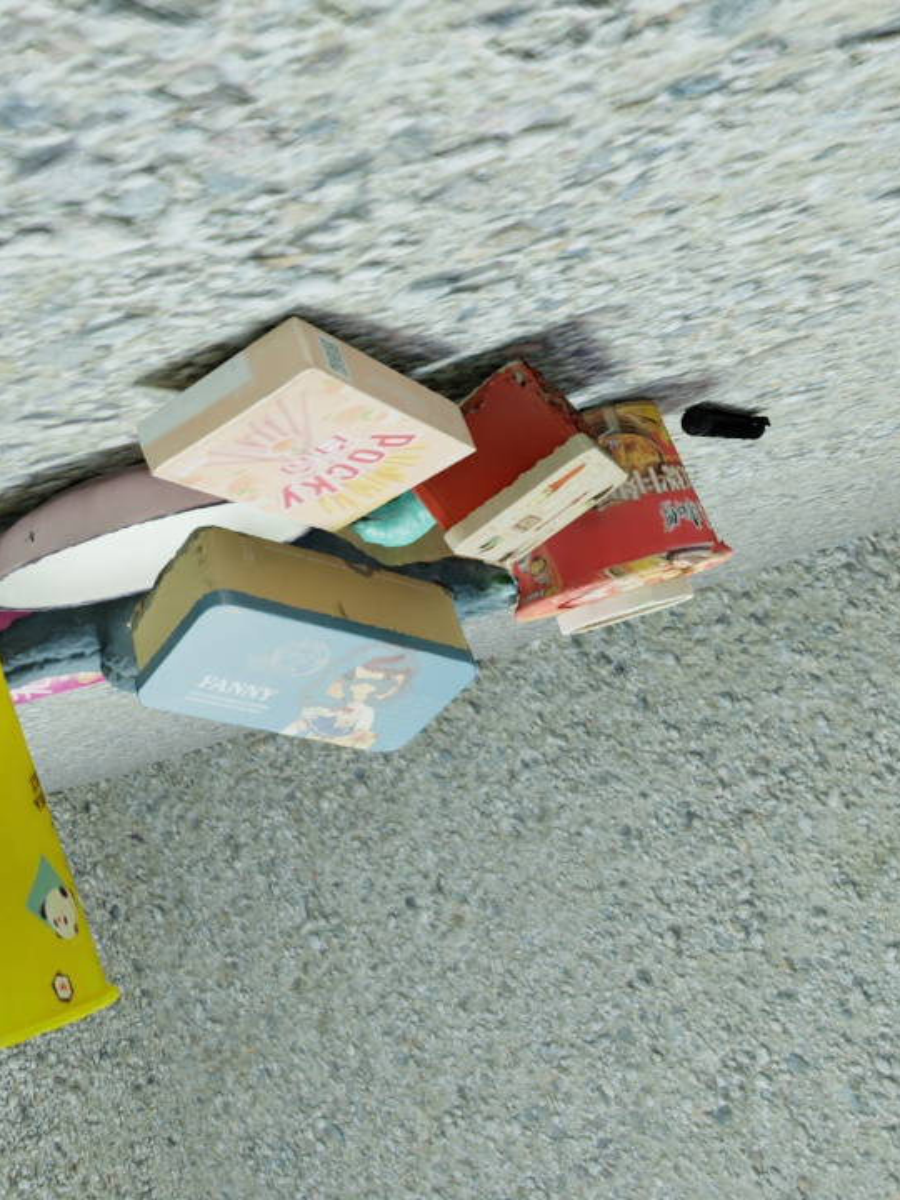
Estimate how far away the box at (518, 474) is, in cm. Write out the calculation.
Opposite edges: (438, 526), (578, 414)
Real size across the line of sight ≈ 9.4 cm
Size in the image = √((578 - 438)² + (526 - 414)²) = 179 px
Focal length ≈ 1530 px
Depth = focal length · real size / size in the image = 1530 · 9.4 / 179 = 80.3 cm
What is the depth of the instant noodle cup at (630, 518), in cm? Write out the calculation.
Opposite edges: (515, 614), (732, 551)
Real size across the line of sight ≈ 14.3 cm
Size in the image = √((732 - 515)² + (614 - 551)²) = 226 px
Depth = focal length · real size / size in the image = 1530 · 14.3 / 226 = 96.8 cm
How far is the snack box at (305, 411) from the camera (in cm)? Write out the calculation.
Opposite edges: (139, 426), (473, 451)
Real size across the line of sight ≈ 14.6 cm
Size in the image = √((473 - 139)² + (451 - 426)²) = 335 px
Depth = focal length · real size / size in the image = 1530 · 14.6 / 335 = 66.7 cm
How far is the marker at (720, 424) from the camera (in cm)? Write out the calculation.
Opposite edges: (681, 418), (768, 427)
Real size across the line of sight ≈ 6.1 cm
Size in the image = √((768 - 681)² + (427 - 418)²) = 87 px
Depth = focal length · real size / size in the image = 1530 · 6.1 / 87 = 107.3 cm
